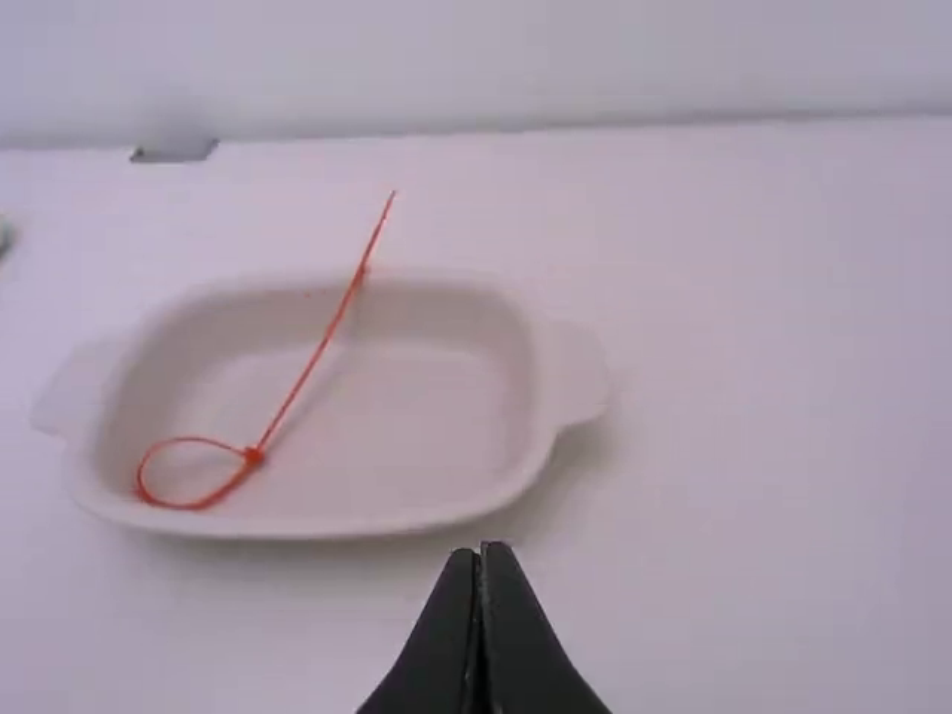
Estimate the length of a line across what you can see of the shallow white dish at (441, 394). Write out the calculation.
True span ≈ 23.2 cm
Opposite edges: (44, 430), (606, 385)
Span in pixels = √((606 − 44)² + (430 − 385)²) = 564 px
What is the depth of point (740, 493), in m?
0.25
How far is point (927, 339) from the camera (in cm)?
31.5
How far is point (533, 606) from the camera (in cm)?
7.1
